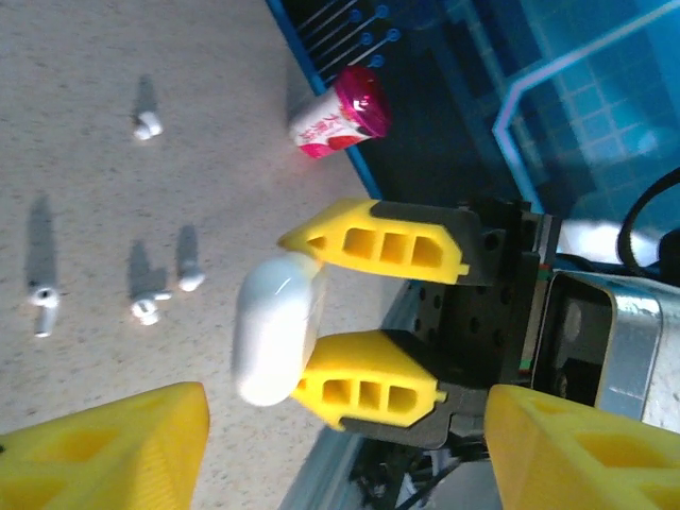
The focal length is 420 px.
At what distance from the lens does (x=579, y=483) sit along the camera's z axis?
2.38 inches

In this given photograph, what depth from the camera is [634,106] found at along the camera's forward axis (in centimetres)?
54.2

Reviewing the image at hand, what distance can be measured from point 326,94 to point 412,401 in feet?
1.35

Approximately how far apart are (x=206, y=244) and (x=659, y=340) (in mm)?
329

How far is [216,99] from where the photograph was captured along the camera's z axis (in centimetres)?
43.5

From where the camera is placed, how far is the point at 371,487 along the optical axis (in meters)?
0.41

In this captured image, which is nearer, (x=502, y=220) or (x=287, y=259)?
(x=287, y=259)

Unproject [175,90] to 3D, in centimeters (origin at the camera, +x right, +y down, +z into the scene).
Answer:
(-15.6, -15.6, 39.1)

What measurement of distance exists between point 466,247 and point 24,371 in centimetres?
24.1

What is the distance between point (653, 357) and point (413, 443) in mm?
92

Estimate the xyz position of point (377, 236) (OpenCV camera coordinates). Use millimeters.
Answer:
(13, -6, 144)

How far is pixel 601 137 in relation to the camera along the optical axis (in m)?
0.57

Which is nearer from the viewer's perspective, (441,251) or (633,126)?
(441,251)

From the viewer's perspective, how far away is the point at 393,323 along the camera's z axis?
0.60 meters

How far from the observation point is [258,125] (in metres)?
0.48

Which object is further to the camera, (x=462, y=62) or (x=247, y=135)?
(x=462, y=62)

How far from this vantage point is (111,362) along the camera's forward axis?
26.1cm
